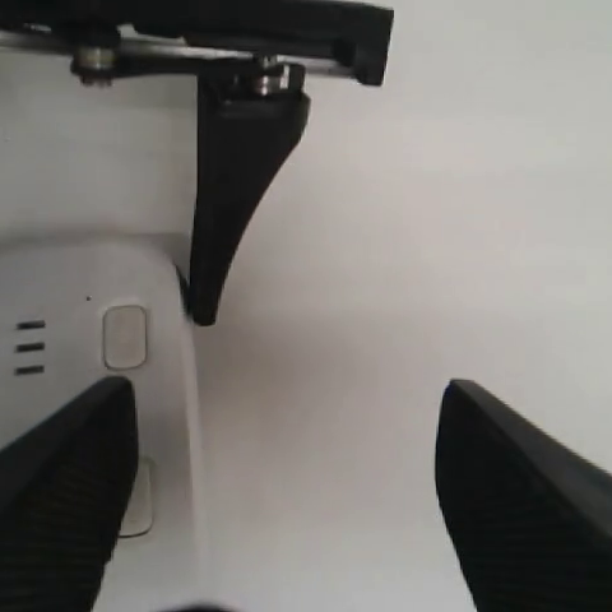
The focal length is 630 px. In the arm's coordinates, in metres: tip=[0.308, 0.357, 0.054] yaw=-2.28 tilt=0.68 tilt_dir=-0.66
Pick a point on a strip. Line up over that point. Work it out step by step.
Strip: pixel (38, 358)
Where the gripper would land: (288, 468)
Error right in the picture ≈ -0.067 m
Error up in the picture ≈ 0.027 m
Picture right, in the arm's axes = (cos(yaw), sin(yaw)) = (cos(-2.28), sin(-2.28)) = (-0.651, -0.759)
Picture up, in the arm's axes = (-sin(yaw), cos(yaw)) = (0.759, -0.651)
Move = error right * picture right + error up * picture up = -0.067 * (-0.651, -0.759) + 0.027 * (0.759, -0.651) = (0.064, 0.033) m
Goal = tip + move = (0.308, 0.357) + (0.064, 0.033) = (0.372, 0.390) m
Length of the move = sqrt(0.064^2 + 0.033^2) = 0.072 m
Lined up before moving (within 0.02 m)? 0.072 >= 0.02, so no
